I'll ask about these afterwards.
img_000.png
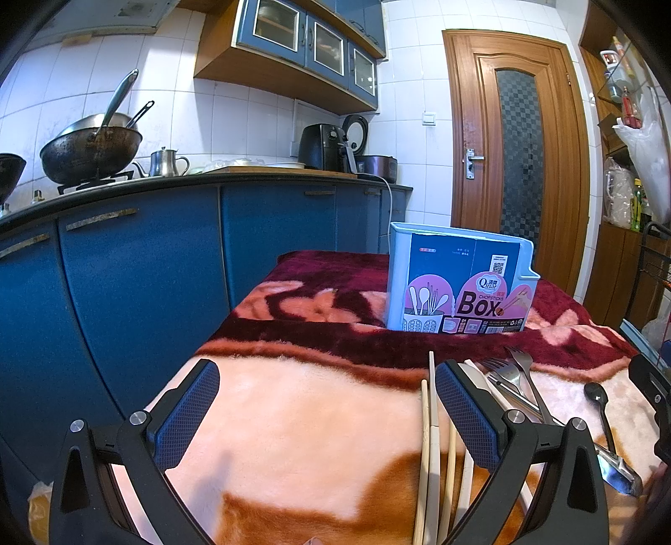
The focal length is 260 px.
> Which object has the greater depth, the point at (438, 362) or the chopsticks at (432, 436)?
the point at (438, 362)
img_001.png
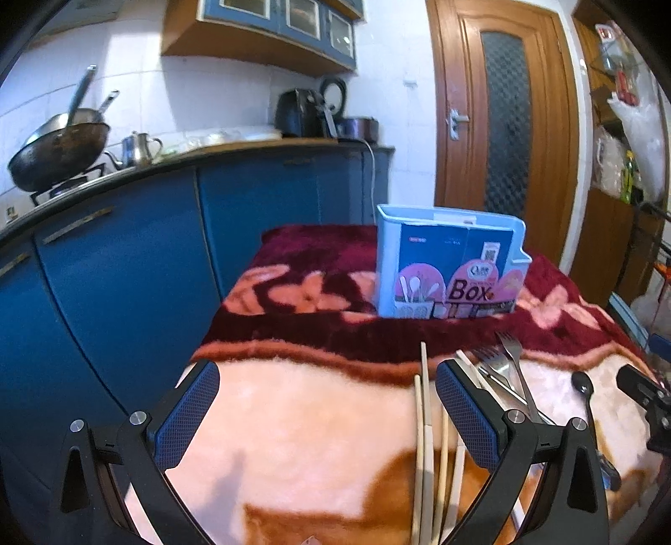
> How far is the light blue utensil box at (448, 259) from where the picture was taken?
23.0 centimeters
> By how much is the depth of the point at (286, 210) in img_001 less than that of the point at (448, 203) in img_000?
58.5 centimeters
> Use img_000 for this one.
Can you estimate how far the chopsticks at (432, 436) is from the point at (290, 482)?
9.2 centimeters
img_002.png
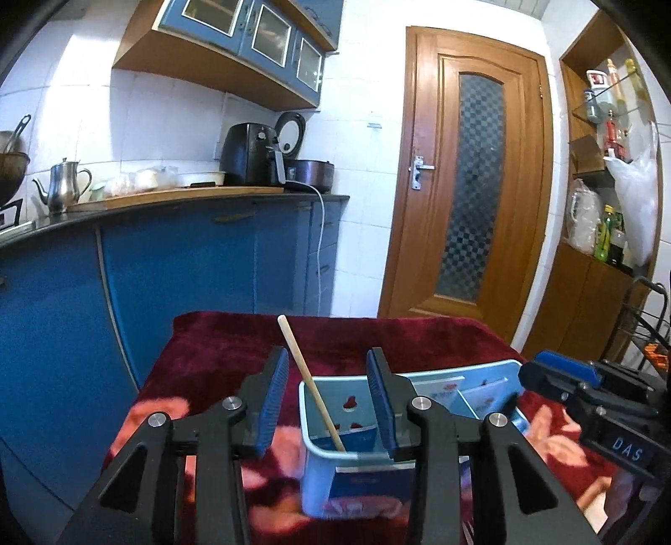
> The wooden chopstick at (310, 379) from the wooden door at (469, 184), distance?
134.0 centimeters
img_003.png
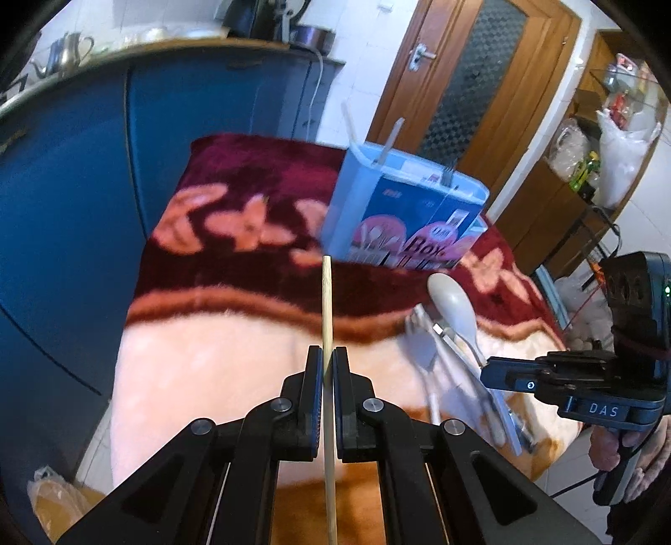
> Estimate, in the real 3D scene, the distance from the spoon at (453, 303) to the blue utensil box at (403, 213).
9.6 centimeters
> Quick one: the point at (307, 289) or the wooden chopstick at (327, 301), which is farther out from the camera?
the point at (307, 289)
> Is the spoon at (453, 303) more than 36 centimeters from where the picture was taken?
no
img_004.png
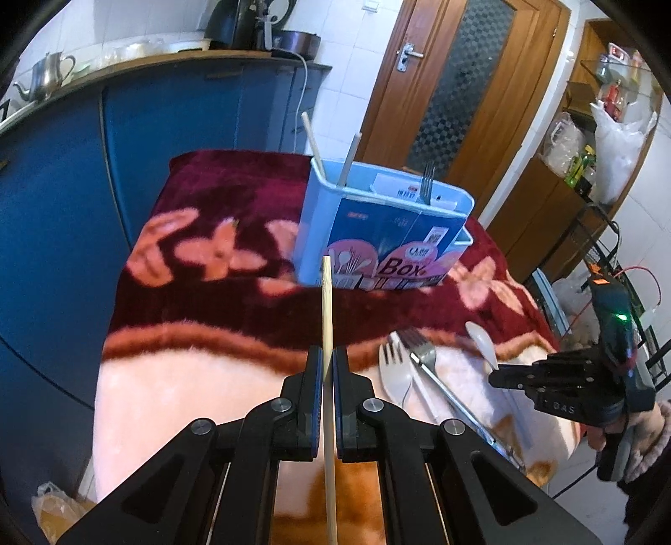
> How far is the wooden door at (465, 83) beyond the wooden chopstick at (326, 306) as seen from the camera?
75.0 centimeters
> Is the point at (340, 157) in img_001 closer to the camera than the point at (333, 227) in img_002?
yes
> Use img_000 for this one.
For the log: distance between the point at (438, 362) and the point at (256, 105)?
136.3 centimeters
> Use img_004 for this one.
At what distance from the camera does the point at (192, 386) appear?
16.5 centimeters
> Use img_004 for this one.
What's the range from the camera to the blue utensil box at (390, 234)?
21.1 centimeters
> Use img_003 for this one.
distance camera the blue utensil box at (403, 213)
22.2 centimeters
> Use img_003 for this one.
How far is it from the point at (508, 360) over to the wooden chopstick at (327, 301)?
13.6 centimeters
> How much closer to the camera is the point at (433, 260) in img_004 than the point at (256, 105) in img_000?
77.9 centimeters
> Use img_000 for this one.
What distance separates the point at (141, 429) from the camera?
5.4 centimeters
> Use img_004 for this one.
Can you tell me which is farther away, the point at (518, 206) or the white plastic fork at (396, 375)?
the point at (518, 206)
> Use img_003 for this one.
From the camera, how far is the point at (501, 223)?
121.2 centimeters
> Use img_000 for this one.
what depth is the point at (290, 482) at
11.1 centimeters
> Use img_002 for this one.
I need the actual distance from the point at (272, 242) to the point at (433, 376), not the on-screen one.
76.0 centimeters
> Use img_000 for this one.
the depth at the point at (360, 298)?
34.7 centimeters
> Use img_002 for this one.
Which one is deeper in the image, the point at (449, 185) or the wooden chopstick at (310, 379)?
the point at (449, 185)
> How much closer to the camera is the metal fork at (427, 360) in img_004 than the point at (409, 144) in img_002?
93.1 centimeters
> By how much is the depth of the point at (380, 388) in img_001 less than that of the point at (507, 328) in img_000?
6.5 centimeters
